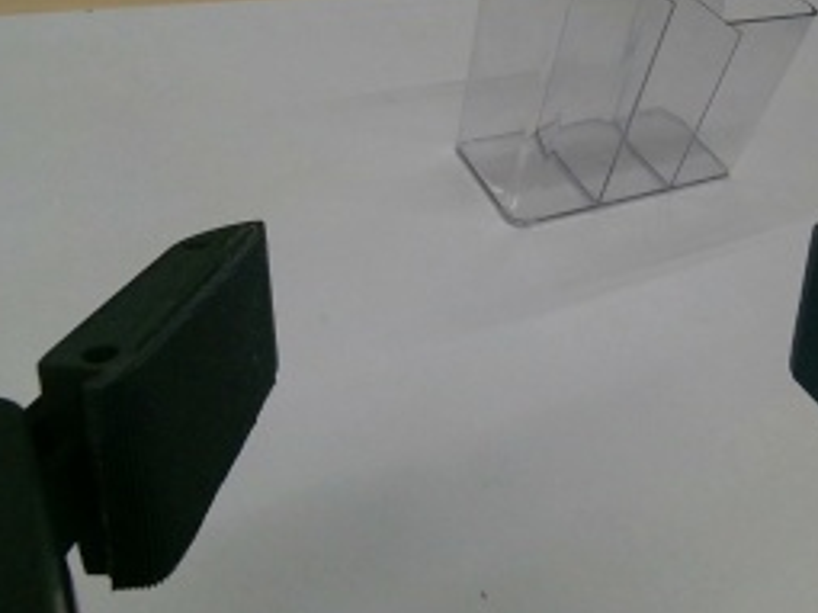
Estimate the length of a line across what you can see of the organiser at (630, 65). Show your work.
Physical size ≈ 13.4 cm
Edge pixels: (468, 71), (786, 66)
Apparent size = √((786 − 468)² + (71 − 66)²) = 318 px
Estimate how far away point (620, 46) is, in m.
0.244
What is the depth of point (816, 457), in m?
0.233
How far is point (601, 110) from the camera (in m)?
0.263
